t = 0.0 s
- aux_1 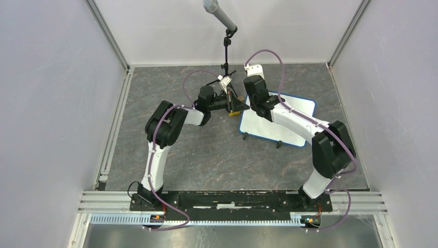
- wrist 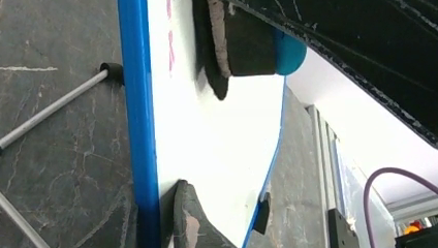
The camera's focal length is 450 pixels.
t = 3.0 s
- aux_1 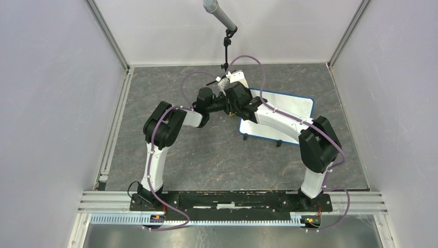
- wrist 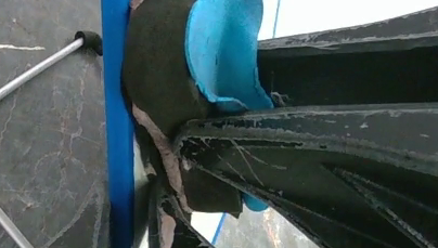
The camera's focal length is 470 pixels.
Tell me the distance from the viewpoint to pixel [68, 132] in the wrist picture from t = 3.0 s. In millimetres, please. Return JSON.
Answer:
{"answer_mm": 262}
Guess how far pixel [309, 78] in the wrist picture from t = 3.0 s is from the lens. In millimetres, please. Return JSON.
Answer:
{"answer_mm": 111}
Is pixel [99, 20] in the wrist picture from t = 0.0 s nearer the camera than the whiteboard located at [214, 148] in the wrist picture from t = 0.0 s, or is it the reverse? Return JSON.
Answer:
{"answer": "whiteboard located at [214, 148] in the wrist picture from t = 0.0 s"}
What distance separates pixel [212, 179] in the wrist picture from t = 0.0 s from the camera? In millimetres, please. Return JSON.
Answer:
{"answer_mm": 167}
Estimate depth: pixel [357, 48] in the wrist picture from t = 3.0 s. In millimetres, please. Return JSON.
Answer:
{"answer_mm": 102}
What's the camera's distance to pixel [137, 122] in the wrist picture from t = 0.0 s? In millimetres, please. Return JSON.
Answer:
{"answer_mm": 110}
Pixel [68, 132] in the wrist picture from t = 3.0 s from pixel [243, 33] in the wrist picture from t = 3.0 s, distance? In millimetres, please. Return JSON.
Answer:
{"answer_mm": 182}
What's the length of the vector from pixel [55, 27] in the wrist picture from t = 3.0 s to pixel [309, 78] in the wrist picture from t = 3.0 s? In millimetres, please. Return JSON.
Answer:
{"answer_mm": 224}
